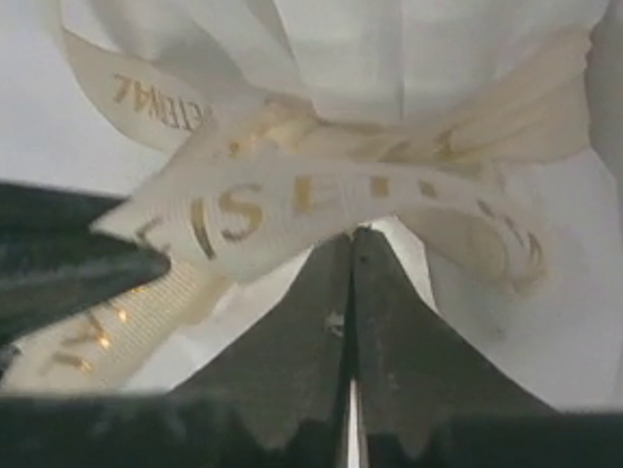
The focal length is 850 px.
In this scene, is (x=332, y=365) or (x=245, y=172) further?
(x=245, y=172)

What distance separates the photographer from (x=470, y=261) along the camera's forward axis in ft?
0.44

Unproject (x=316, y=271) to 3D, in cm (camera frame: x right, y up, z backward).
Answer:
(0.1, -0.5, -12.0)

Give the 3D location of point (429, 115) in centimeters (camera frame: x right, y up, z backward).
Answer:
(1.9, 1.9, -13.7)

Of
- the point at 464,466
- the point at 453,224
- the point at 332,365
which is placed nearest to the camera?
the point at 464,466

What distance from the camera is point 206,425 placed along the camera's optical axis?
35 millimetres

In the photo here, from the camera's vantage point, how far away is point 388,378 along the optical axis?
0.09 m

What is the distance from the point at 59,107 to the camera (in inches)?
11.98

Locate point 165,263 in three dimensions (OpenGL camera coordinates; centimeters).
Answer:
(-2.3, -0.4, -13.8)

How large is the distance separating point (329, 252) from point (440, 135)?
0.091 feet

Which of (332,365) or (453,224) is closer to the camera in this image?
(332,365)

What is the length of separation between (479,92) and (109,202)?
2.43 inches

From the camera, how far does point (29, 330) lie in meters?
0.13

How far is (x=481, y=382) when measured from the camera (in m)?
0.08

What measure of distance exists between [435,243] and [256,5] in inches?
1.98

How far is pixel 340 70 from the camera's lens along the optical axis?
0.14 meters

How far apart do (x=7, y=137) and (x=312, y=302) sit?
26.6cm

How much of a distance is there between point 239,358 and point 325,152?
0.07m

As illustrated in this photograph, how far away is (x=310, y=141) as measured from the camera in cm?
15.1

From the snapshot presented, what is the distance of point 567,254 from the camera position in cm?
14.1

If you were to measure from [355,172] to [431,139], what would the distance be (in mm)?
14

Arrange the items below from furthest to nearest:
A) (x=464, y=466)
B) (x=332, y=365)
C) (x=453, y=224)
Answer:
(x=453, y=224), (x=332, y=365), (x=464, y=466)
